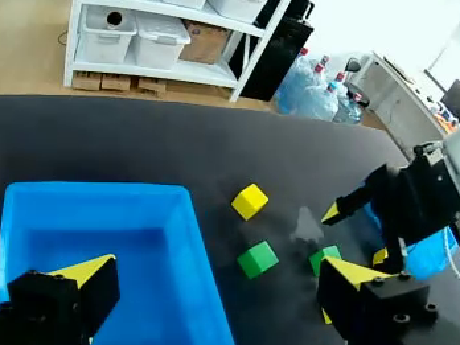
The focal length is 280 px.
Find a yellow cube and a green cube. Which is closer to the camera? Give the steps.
Yellow cube: at (250, 200), depth ≈ 34.8 cm
Green cube: at (259, 258), depth ≈ 29.4 cm
Depths: 29.4 < 34.8
Closer: green cube
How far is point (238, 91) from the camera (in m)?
1.85
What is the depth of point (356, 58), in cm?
266.8
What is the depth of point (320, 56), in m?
2.55
